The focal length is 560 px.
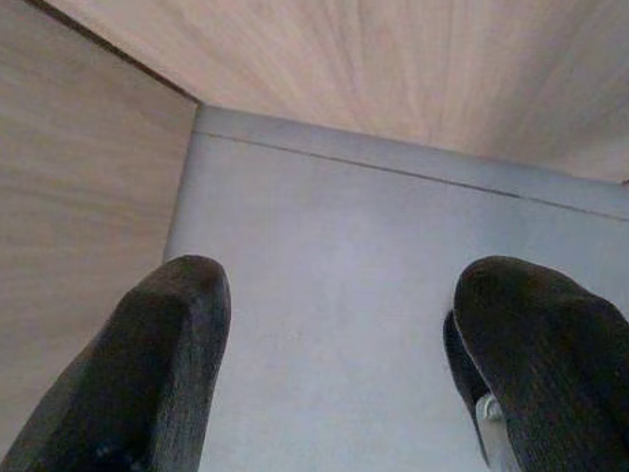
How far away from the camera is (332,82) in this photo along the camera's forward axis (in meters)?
0.45

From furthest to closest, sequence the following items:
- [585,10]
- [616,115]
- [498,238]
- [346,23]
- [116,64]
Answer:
[498,238] > [116,64] > [616,115] > [346,23] > [585,10]

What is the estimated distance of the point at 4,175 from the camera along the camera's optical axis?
41.6cm

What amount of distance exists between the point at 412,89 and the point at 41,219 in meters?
0.33

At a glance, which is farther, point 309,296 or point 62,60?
point 309,296

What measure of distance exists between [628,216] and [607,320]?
2.132 ft

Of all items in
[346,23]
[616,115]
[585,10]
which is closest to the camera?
[585,10]

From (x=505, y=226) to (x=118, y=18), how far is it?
0.48 m

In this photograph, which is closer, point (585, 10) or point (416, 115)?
point (585, 10)

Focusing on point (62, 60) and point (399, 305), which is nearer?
point (62, 60)

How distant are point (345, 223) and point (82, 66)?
355 mm

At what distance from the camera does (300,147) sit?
0.71m

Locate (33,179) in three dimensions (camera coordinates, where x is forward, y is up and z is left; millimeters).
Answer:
(446, 46, 230)

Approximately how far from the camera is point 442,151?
661 mm

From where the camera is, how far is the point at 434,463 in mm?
677

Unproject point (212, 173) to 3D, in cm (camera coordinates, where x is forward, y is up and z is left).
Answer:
(73.0, 8.3, 13.6)

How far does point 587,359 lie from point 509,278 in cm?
2.3

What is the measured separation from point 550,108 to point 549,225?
29.7cm

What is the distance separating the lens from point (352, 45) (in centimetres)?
35.0

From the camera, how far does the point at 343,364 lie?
699 mm

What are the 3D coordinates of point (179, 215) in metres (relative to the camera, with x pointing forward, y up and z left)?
(0.739, 0.027, 0.182)

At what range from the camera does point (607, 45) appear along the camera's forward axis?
0.850 feet

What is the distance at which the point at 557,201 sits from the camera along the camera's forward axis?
645mm
